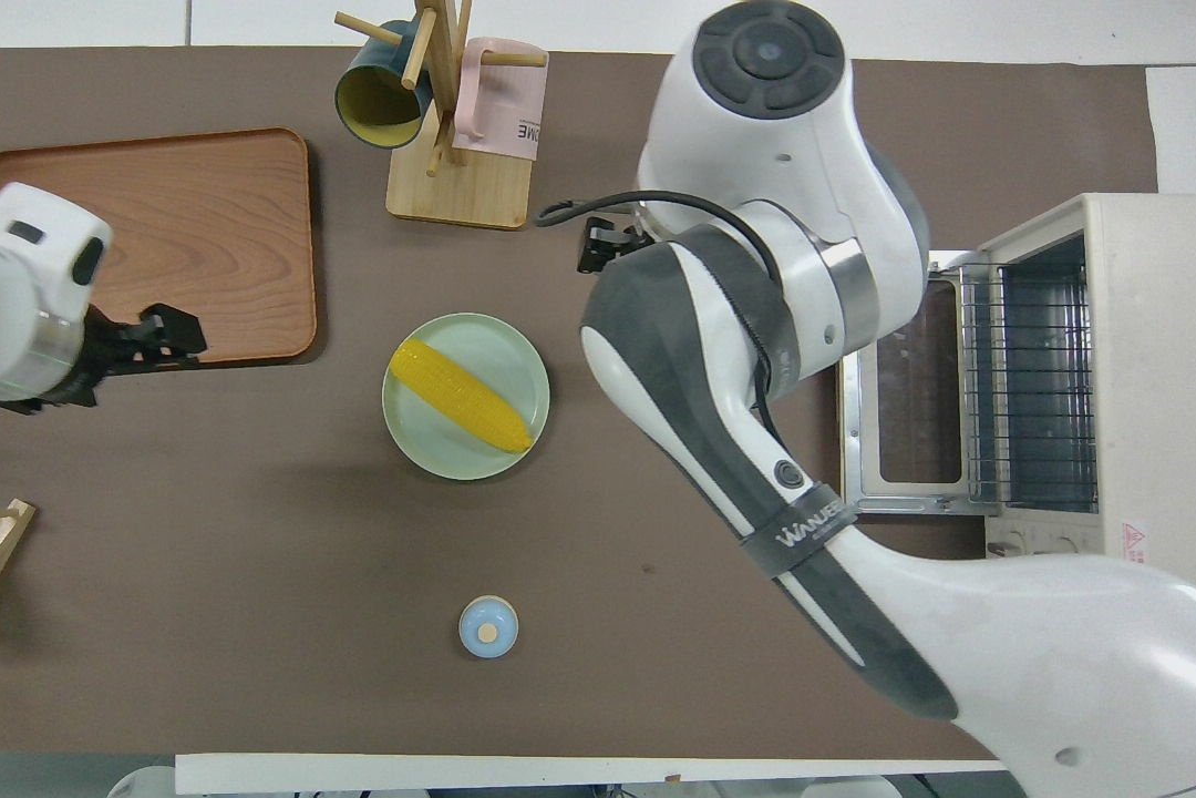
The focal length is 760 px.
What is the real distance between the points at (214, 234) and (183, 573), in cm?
37.8
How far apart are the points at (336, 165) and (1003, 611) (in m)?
0.783
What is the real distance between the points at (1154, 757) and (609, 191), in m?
0.716
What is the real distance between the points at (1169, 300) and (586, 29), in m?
0.640
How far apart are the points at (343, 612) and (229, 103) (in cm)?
59.6
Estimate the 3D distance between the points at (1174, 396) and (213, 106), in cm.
100.4
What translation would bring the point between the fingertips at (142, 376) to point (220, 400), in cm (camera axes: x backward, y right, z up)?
-20.1, -1.1, -2.1
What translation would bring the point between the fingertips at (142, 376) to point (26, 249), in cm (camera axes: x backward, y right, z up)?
19.4, 2.5, 6.9
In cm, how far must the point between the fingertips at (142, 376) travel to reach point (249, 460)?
22.0
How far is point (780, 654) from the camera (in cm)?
83.2
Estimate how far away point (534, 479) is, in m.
0.846
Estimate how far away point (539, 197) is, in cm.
87.6
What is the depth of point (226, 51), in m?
0.881
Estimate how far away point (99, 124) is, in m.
0.878
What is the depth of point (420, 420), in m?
0.849
